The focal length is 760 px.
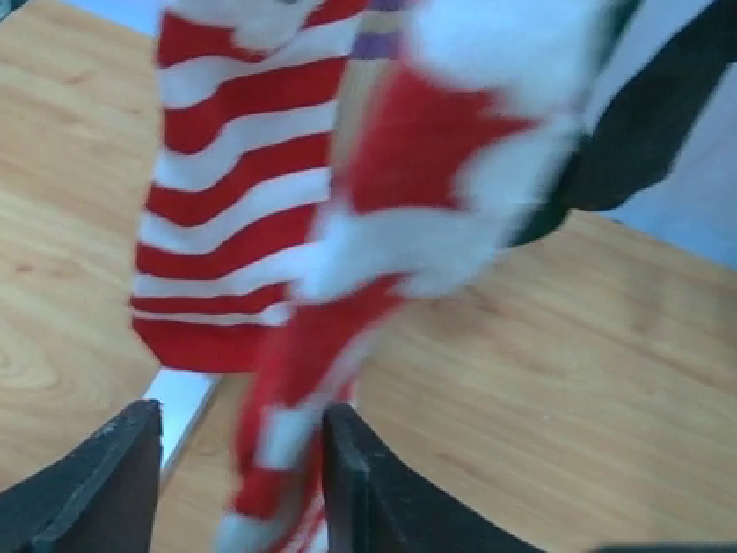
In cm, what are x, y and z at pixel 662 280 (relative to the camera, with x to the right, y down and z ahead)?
(21.0, 0.4, 58.1)

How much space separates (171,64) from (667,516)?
0.393m

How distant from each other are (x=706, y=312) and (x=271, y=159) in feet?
1.413

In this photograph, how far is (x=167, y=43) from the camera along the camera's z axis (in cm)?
18.6

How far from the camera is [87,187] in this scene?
514 millimetres

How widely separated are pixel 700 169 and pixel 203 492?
420mm

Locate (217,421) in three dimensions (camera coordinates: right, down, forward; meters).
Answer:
(-0.087, 0.083, 0.421)

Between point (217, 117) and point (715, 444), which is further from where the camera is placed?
point (715, 444)

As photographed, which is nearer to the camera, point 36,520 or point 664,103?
point 36,520

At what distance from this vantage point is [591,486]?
453mm

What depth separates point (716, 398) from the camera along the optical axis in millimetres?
519

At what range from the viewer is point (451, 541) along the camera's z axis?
0.263 feet

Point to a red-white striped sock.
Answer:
(361, 242)

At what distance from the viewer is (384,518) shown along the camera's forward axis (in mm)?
87

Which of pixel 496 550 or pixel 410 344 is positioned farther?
pixel 410 344

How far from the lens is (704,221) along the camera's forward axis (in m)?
0.605

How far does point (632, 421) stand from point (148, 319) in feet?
1.087

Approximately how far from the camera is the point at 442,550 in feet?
0.254
